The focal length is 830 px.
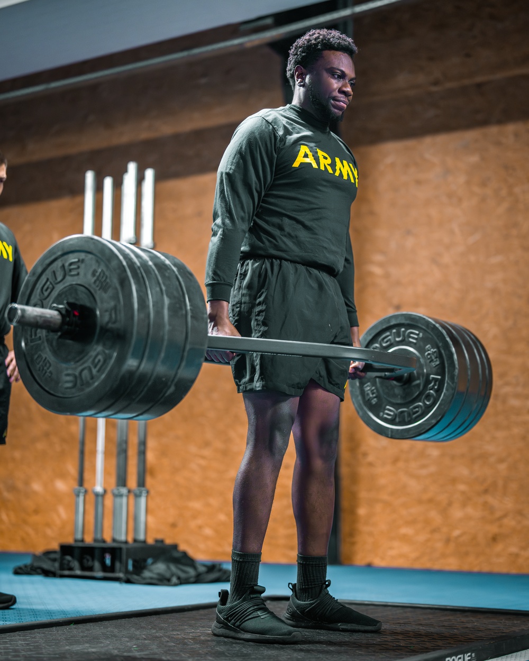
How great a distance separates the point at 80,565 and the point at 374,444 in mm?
1555

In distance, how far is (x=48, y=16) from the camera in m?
4.15

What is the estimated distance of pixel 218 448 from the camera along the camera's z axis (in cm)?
460

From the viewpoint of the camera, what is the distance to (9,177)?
5.54m

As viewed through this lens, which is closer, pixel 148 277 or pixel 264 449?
pixel 148 277

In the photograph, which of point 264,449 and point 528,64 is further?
point 528,64

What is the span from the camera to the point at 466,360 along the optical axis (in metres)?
2.48

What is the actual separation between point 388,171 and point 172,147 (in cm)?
139

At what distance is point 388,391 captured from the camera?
255 centimetres

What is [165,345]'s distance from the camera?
64.0 inches

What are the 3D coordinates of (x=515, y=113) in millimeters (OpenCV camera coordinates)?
(1234, -1065, 4066)

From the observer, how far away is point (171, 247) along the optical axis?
4883 millimetres

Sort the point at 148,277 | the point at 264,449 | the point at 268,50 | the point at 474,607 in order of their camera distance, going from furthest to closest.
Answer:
the point at 268,50 > the point at 474,607 > the point at 264,449 > the point at 148,277

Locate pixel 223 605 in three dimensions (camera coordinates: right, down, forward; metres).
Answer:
(-0.10, 0.66, 1.99)

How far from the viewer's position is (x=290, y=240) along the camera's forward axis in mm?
2088

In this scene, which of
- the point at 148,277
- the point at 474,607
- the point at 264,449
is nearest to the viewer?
the point at 148,277

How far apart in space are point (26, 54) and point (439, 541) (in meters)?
3.43

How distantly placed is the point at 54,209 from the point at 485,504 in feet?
10.4

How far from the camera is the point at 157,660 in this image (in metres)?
1.61

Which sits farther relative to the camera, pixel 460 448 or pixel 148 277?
pixel 460 448

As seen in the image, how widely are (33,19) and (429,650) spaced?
3.63 m

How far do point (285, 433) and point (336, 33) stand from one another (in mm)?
1066

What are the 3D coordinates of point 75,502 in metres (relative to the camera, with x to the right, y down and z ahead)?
(-0.94, 0.86, 4.12)
